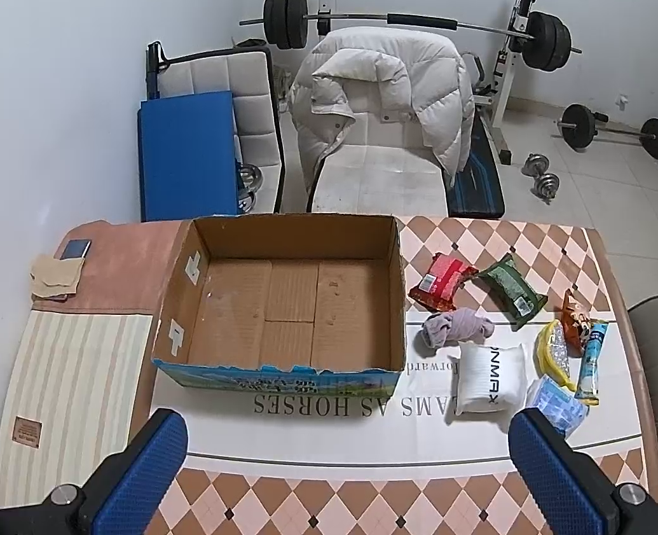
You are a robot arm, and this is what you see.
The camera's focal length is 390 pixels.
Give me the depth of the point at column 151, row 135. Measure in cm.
It's about 106 cm away.

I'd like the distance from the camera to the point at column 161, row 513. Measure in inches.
Maybe 18 in.

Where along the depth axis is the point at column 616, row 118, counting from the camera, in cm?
About 211 cm from the camera.

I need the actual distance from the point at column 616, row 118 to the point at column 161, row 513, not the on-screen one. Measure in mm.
They're about 3200 mm apart.

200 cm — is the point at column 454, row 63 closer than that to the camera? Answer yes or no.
yes

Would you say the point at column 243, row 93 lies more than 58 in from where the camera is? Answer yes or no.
no

